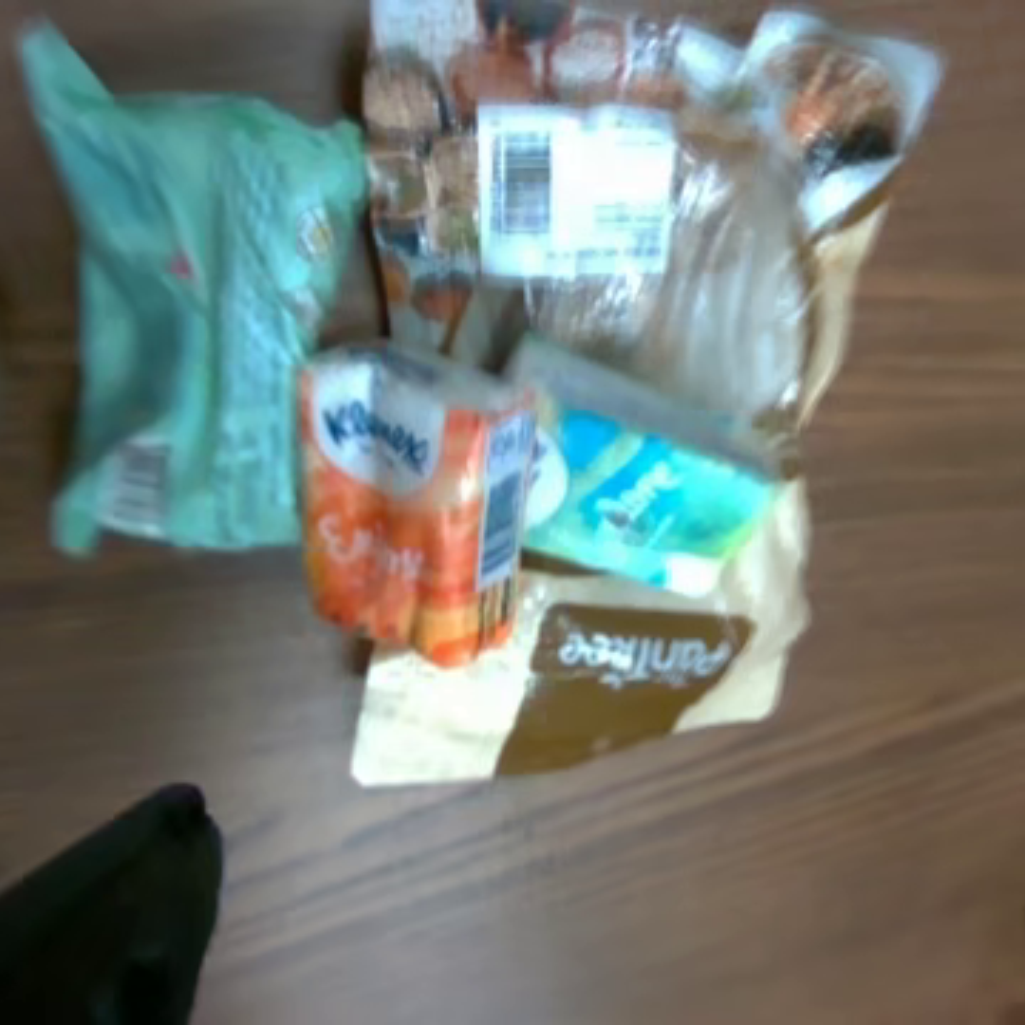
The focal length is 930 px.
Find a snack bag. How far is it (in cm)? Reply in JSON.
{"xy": [414, 428], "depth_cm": 20.4}
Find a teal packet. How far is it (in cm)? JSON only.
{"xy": [217, 189], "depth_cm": 19.8}
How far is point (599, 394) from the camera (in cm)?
22.6
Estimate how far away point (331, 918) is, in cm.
31.8
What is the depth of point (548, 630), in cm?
25.9
